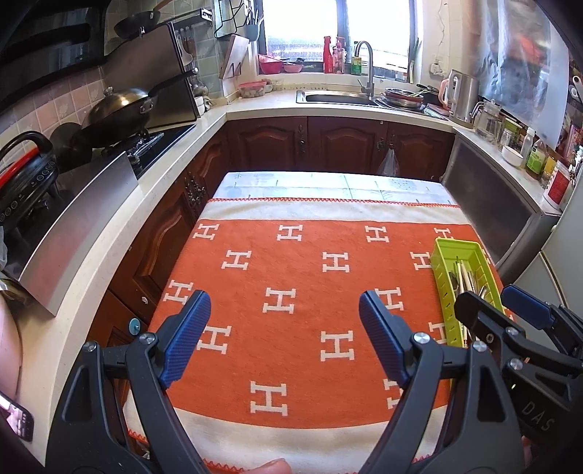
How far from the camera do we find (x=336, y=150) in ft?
3.077

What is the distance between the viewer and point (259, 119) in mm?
859

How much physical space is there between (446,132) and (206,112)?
1.132 meters

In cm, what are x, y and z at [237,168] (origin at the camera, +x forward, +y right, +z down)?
(101.2, -22.5, -28.6)

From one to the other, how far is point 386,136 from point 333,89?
57.3 cm

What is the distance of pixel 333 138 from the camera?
90.3 cm

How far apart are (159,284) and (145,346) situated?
477 millimetres

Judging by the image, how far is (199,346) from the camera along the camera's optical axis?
0.270m

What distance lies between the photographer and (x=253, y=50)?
1.023 meters

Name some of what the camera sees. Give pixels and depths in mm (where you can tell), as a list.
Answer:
- kettle (460,95)
- grey appliance (499,214)
- sink (335,96): 1049 mm
- wok (120,109): 424 mm

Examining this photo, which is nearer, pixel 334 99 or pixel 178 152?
pixel 178 152

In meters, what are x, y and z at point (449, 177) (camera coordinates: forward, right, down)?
(0.883, 0.818, -0.257)

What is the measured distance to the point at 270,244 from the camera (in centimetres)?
41.3

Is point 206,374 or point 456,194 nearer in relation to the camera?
point 206,374

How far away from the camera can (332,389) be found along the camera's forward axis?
0.736 feet

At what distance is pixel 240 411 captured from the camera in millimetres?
205

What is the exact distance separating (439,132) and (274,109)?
78.0 centimetres

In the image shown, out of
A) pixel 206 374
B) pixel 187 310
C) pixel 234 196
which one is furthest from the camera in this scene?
pixel 234 196
